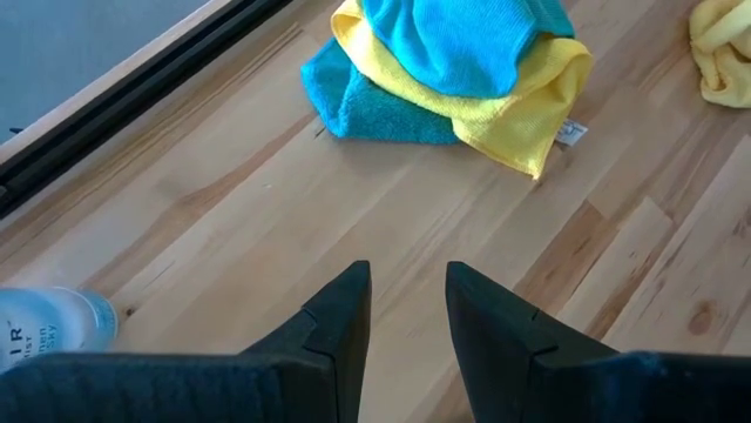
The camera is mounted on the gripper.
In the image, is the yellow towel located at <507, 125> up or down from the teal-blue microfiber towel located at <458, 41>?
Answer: down
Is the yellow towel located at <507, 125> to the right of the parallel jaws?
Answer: yes
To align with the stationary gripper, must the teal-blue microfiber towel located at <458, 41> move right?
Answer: no
